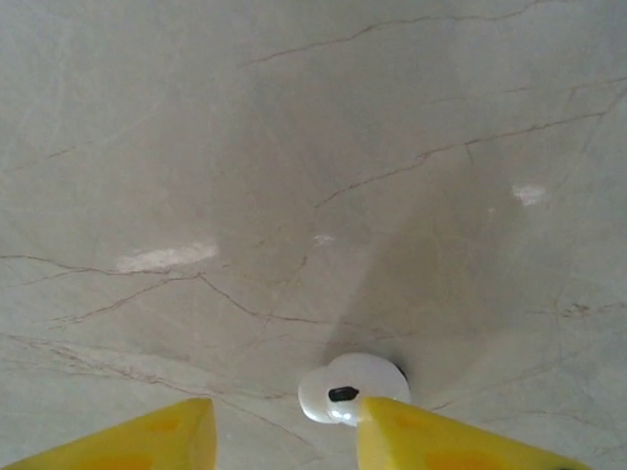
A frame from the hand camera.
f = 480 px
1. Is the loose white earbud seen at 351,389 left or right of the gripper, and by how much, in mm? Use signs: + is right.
+14
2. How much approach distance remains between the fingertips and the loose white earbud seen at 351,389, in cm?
1.2
